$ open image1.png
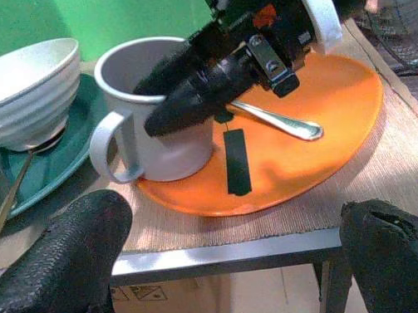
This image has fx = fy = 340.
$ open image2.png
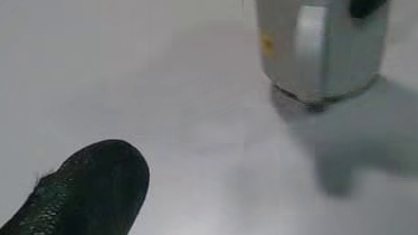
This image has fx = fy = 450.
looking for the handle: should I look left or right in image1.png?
Left
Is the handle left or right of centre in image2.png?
Right
